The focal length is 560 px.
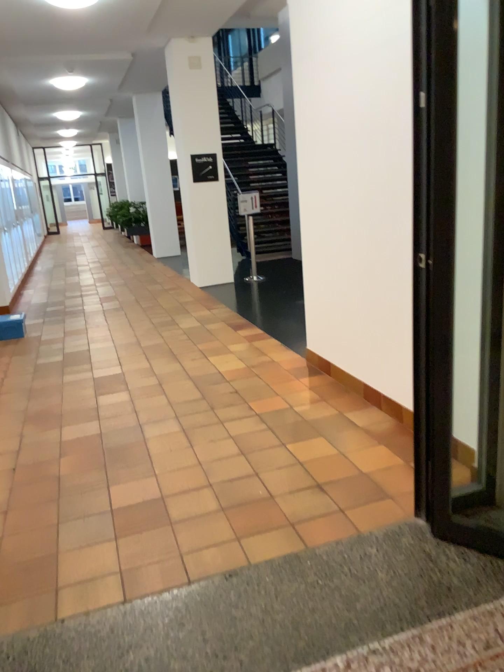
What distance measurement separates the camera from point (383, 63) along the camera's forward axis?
3018 millimetres

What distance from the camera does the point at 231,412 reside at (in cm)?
385

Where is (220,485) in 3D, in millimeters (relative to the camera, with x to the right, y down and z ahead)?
(-157, 814, 2879)

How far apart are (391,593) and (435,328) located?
39.4 inches

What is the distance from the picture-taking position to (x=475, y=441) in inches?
111

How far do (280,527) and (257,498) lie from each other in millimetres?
275

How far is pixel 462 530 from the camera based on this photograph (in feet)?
7.41

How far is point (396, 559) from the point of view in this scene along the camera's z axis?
7.27 ft

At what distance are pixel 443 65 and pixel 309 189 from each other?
2.31 metres

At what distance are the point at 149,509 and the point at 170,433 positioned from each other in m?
0.90

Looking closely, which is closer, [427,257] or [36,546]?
[427,257]

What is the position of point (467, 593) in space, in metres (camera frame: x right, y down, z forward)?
(0.79, 0.96, 2.02)

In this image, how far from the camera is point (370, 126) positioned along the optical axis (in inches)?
127

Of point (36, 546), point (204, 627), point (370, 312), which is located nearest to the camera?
point (204, 627)

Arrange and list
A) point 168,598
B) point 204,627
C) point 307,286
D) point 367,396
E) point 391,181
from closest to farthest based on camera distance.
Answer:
point 204,627 < point 168,598 < point 391,181 < point 367,396 < point 307,286

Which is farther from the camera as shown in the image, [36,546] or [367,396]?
[367,396]

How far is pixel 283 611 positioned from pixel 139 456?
4.99 ft

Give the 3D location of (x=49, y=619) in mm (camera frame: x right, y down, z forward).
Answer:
(-747, 1082, 2066)

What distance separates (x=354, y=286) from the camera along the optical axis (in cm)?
375

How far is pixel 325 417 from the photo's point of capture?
363cm

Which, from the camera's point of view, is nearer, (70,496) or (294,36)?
(70,496)

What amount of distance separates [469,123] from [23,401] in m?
3.69

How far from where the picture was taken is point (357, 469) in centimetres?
291
